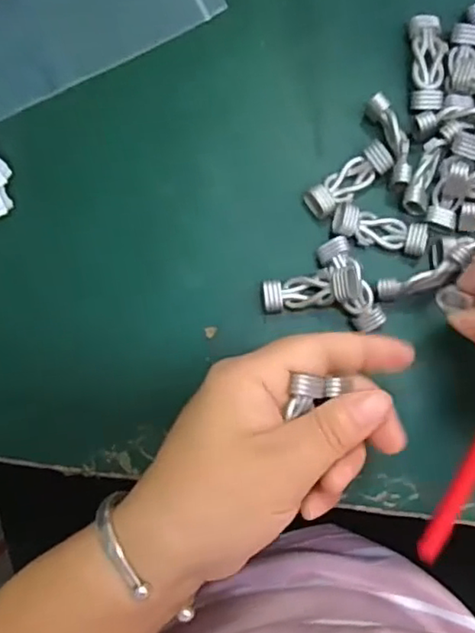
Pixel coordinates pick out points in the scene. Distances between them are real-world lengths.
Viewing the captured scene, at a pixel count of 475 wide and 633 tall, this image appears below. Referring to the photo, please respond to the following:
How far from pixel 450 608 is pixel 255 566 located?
120 mm

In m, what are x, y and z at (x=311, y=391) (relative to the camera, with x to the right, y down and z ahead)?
(0.030, 0.030, 0.235)

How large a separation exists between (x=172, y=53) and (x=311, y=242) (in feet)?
0.369

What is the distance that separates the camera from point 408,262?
0.944 ft

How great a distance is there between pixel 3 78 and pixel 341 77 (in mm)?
161

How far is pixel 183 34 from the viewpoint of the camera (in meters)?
0.297

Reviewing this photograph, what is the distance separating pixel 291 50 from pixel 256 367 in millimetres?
165

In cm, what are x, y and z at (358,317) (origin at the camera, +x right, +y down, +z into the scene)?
(5.8, 0.1, 27.4)

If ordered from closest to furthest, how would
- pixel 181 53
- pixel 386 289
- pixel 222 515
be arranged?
pixel 222 515 < pixel 386 289 < pixel 181 53

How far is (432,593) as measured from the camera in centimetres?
34.3

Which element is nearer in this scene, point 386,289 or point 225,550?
point 225,550

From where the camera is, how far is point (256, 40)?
0.975 feet

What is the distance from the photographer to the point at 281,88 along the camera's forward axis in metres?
0.296

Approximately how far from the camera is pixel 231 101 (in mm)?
296

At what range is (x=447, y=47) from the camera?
0.285 m

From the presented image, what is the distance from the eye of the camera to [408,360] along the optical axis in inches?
9.82

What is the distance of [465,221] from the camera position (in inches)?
10.86

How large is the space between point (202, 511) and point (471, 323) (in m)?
0.129

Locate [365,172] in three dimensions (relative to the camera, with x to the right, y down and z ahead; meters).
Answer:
(0.063, -0.069, 0.285)

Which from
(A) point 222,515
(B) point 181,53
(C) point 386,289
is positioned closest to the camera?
(A) point 222,515

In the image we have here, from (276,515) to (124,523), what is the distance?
55 mm

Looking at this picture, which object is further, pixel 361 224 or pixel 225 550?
pixel 361 224
